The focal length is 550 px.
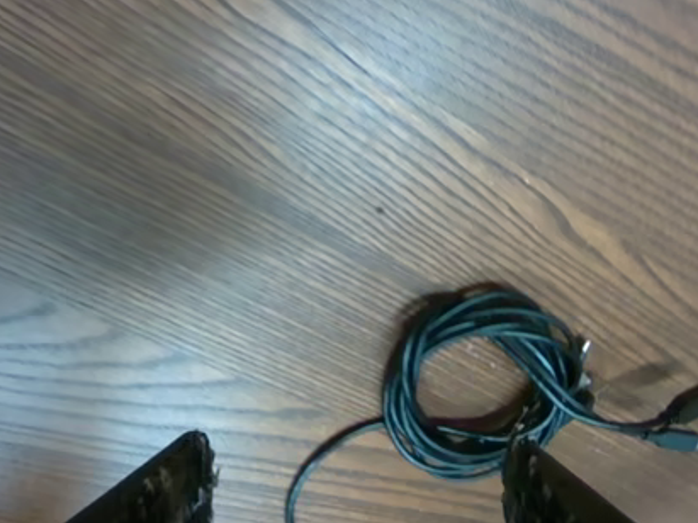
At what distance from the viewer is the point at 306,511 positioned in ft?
1.050

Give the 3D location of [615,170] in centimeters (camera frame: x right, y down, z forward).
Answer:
(13.9, -4.7, 28.3)

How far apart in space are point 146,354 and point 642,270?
271 millimetres

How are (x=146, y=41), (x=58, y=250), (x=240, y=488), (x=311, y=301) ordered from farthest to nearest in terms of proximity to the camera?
(x=240, y=488) > (x=311, y=301) > (x=58, y=250) > (x=146, y=41)

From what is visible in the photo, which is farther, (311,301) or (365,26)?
(311,301)

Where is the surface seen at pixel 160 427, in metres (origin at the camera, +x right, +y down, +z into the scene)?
(-0.096, 0.084, 0.282)

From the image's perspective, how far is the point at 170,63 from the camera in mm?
226

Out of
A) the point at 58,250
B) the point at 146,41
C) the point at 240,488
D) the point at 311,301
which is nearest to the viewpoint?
the point at 146,41

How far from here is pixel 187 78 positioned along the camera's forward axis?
0.751 ft

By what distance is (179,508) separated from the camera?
7.9cm

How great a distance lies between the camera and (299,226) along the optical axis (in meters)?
0.260

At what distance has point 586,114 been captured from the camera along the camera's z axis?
0.269 m

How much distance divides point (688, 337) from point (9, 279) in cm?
37.3

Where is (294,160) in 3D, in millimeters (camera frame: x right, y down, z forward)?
(-24, -45, 249)

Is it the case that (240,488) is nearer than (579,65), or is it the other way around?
(579,65)

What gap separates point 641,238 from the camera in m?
0.301

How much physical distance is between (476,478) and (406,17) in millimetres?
261

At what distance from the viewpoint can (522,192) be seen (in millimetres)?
277

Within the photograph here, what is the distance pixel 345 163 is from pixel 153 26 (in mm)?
96

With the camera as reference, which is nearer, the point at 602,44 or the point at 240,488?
the point at 602,44

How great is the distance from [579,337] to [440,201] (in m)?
0.125

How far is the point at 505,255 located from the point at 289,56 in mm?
145

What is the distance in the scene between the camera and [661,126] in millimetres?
279
